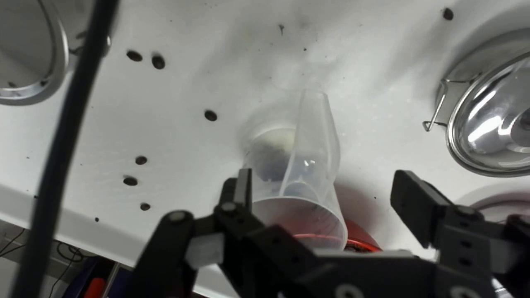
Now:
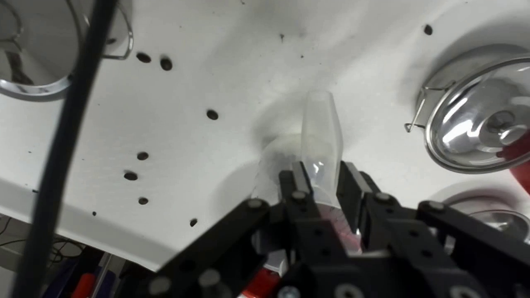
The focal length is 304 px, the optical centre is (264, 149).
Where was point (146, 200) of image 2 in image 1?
[148, 206]
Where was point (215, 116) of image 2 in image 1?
[214, 117]
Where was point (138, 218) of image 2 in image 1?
[141, 224]
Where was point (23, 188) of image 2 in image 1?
[25, 194]
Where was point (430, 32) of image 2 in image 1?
[450, 17]
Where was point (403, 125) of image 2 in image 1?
[421, 123]
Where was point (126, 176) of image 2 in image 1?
[125, 181]
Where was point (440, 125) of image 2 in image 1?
[465, 122]
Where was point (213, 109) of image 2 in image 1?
[211, 109]
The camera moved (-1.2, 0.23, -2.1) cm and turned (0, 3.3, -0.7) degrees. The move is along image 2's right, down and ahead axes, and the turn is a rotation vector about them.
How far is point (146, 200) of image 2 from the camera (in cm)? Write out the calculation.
Same point in image 1: (148, 206)
Lens distortion: small
Corrected for the turn = (148, 206) rotated by (0, -3.3, 0.7) degrees = (127, 206)
Parallax in x = 127 - 146 = -19 px
Pixels from centre = 127 - 264 = -137 px
Depth = (focal length * move right - pixels from centre * move ahead) / parallax = (304 * (-1.2) - (-137) * (-2.1)) / (-19) = (-364.8 - 287.7) / (-19) = -652.5 / (-19) = 34.3 cm
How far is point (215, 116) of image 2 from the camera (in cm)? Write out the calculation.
Same point in image 1: (214, 117)
Lens distortion: small
Corrected for the turn = (214, 117) rotated by (0, -3.3, 0.7) degrees = (196, 116)
Parallax in x = 196 - 215 = -19 px
Pixels from centre = 196 - 264 = -68 px
Depth = (focal length * move right - pixels from centre * move ahead) / parallax = (304 * (-1.2) - (-68) * (-2.1)) / (-19) = (-364.8 - 142.8) / (-19) = -507.6 / (-19) = 26.7 cm
